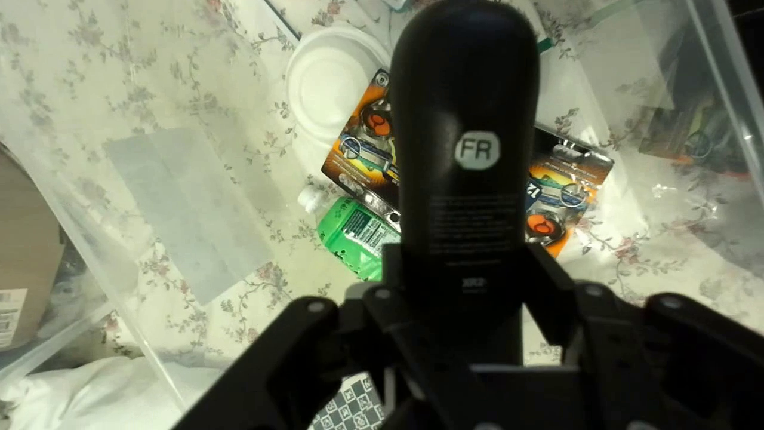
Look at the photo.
### How far off is the white sticker at [478, 145] from whoever took this picture?
1. 23.5 cm
2. 13.0 cm
3. 76.3 cm
4. 42.3 cm
2. 13.0 cm

### How broad is the white sticker at [478, 145] (centimeters)?
1.4 cm

